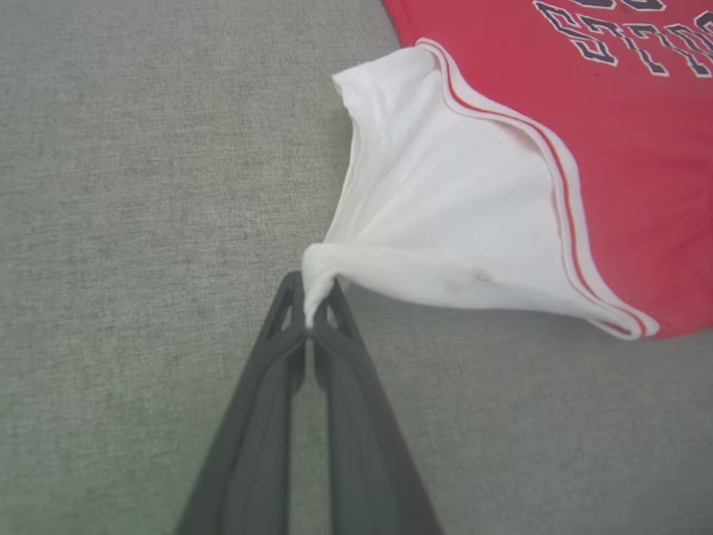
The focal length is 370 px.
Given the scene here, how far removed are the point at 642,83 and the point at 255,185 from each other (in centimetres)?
23.6

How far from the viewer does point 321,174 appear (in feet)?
0.51

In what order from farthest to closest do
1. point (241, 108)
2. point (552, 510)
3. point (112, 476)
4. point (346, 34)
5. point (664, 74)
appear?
1. point (664, 74)
2. point (346, 34)
3. point (241, 108)
4. point (552, 510)
5. point (112, 476)

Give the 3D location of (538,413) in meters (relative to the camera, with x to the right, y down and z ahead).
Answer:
(0.070, 0.056, 0.146)

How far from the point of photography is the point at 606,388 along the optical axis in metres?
0.15

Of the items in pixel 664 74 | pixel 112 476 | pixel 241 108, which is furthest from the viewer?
pixel 664 74

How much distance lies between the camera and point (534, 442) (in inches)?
5.64

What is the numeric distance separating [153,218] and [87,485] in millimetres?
94

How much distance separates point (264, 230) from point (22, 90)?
0.448ft

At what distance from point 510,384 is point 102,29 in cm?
25.8

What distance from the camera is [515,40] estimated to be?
0.21m

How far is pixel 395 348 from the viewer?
0.462 feet

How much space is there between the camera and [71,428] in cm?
11.1

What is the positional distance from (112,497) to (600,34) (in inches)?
13.71

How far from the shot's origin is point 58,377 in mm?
114

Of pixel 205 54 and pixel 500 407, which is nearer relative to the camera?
pixel 500 407

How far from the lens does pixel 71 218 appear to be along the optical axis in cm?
13.1

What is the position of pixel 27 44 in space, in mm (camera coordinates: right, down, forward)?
(-167, -113, 161)

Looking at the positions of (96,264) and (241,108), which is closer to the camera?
(96,264)

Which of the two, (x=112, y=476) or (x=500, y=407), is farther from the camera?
(x=500, y=407)

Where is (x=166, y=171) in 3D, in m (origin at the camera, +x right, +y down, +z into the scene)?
(-0.079, -0.040, 0.145)

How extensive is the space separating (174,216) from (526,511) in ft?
0.57

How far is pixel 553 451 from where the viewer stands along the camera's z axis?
0.472ft
